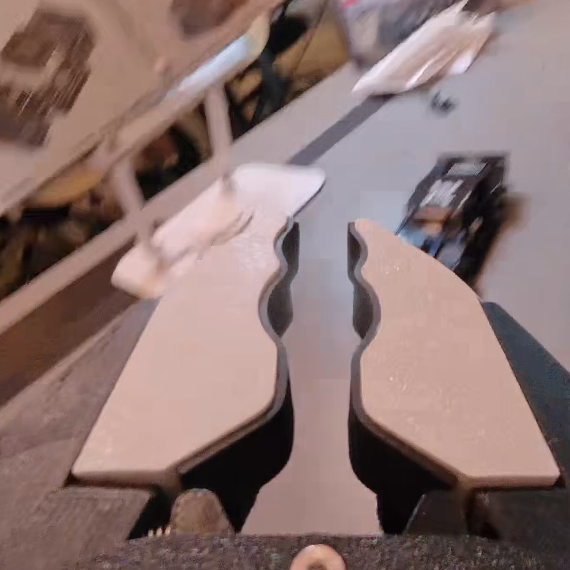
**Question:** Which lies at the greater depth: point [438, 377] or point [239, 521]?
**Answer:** point [239, 521]

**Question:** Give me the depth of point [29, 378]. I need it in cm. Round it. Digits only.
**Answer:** 46

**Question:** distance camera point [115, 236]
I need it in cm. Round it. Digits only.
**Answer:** 62

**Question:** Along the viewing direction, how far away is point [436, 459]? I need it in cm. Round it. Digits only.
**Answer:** 7

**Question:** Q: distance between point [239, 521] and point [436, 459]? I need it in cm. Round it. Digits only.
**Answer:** 23

